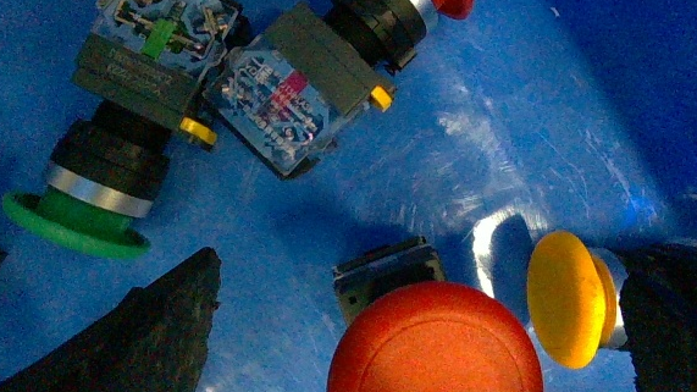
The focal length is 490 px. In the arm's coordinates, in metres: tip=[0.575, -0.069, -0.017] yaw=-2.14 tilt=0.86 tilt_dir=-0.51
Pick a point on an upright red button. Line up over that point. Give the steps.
Upright red button: at (436, 375)
Where the gripper would land: (413, 284)
Offset right in the image: about 0.003 m
Offset up in the image: about -0.019 m
Image right, in the arm's axes = (cos(yaw), sin(yaw)) = (cos(-2.14), sin(-2.14)) = (-0.539, -0.842)
Image up, in the arm's axes = (-sin(yaw), cos(yaw)) = (0.842, -0.539)
Move = offset right * image right + offset up * image up = 0.003 * (-0.539, -0.842) + (-0.019) * (0.842, -0.539) = (-0.018, 0.008) m
Goal = tip + move = (0.575, -0.069) + (-0.018, 0.008) = (0.557, -0.061) m
Distance to move = sqrt((-0.018)^2 + 0.008^2) = 0.01970 m
Lined up before the move (within 0.02 m)? 0.01970 < 0.02, so yes
